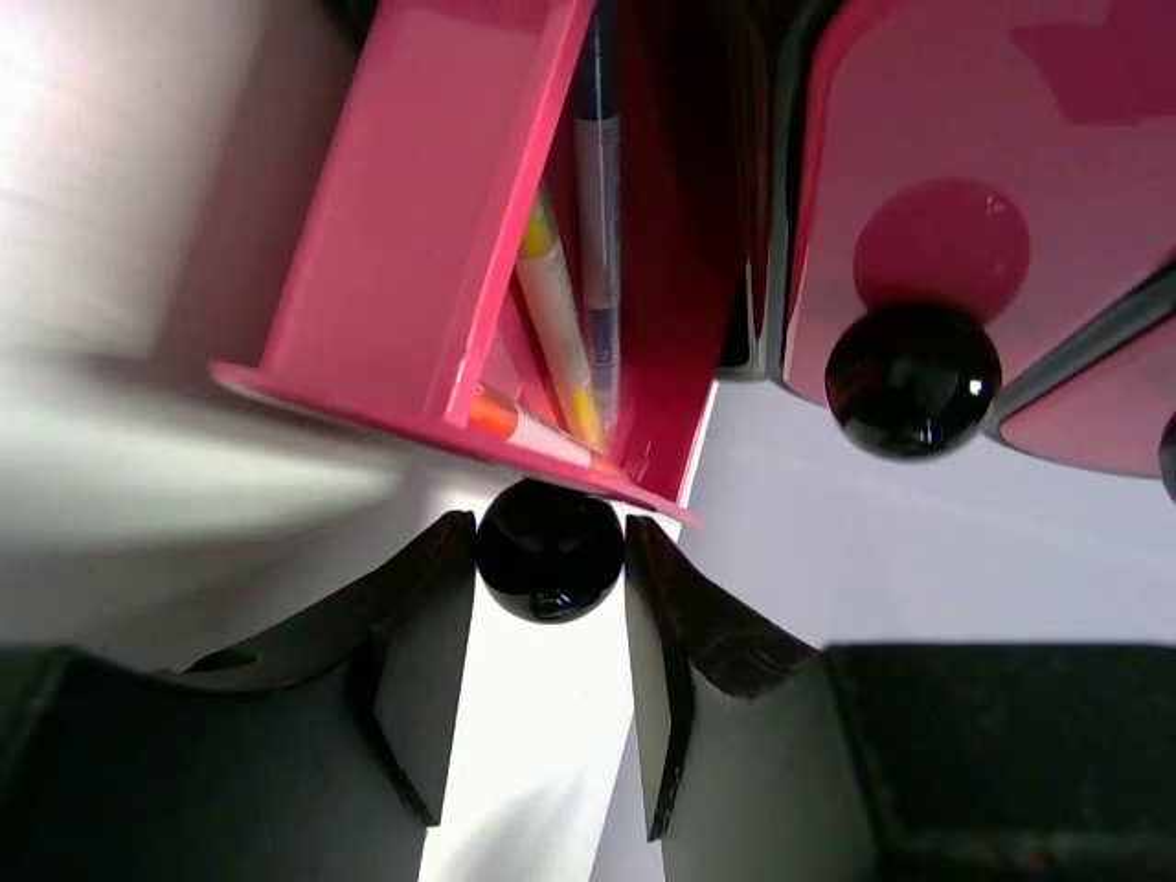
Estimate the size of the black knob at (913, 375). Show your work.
Real size: about 2.8 cm
Opposite edges: (913, 302), (913, 458)
Size in the image = 458 - 302 = 156 px
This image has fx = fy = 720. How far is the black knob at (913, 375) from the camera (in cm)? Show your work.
Distance = focal length * real size / size in the image = 720 * 2.8 / 156 = 12.9 cm
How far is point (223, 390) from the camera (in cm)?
10.3
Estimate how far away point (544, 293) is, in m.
0.146
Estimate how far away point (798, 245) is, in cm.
12.0
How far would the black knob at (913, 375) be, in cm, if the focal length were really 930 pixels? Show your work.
Distance = focal length * real size / size in the image = 930 * 2.8 / 156 = 16.7 cm
